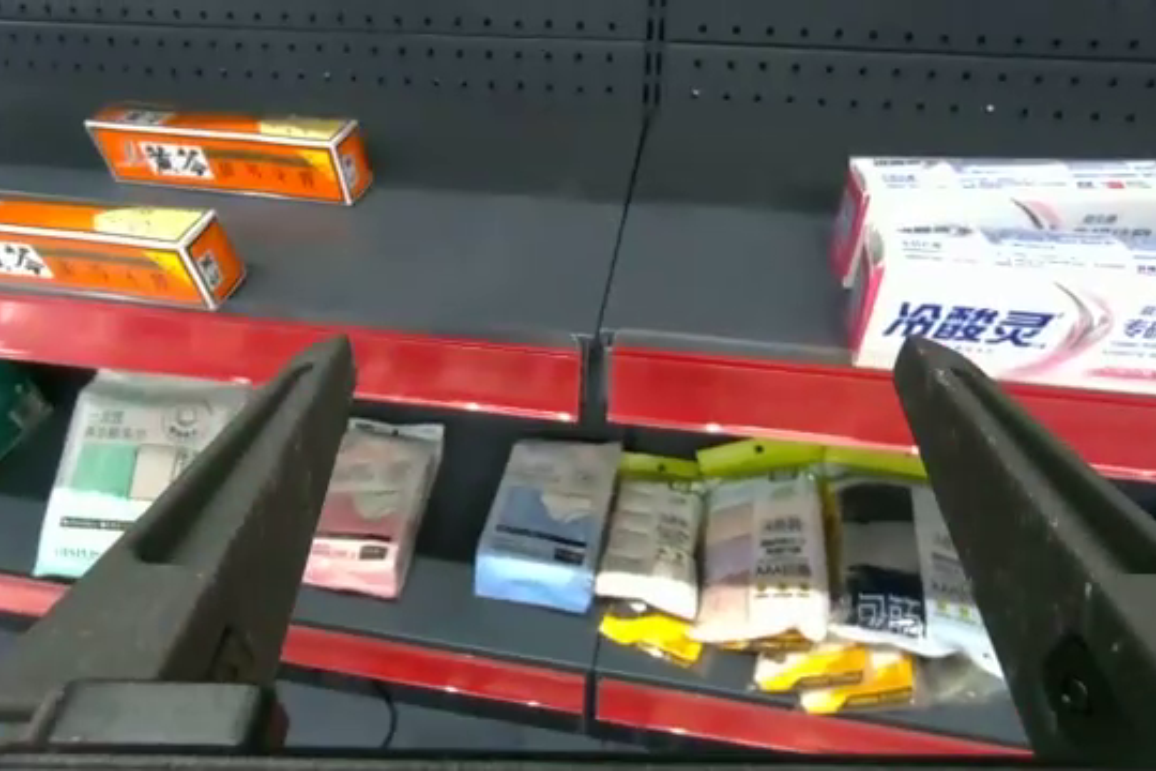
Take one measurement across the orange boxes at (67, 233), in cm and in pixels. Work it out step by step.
Actual span ≈ 4.9 cm
Edges: (61, 286), (72, 203)
Span in the image = sqrt((72 - 61)^2 + (286 - 203)^2) = 84 px
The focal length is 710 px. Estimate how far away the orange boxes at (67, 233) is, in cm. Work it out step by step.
Distance from the camera = focal length * actual span / span in the image = 710 * 4.9 / 84 = 41.4 cm
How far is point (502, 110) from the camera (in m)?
0.579
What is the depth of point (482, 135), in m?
0.549
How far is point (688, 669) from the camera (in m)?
0.665
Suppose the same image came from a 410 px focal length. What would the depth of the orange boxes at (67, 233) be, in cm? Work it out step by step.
Distance from the camera = focal length * actual span / span in the image = 410 * 4.9 / 84 = 23.9 cm
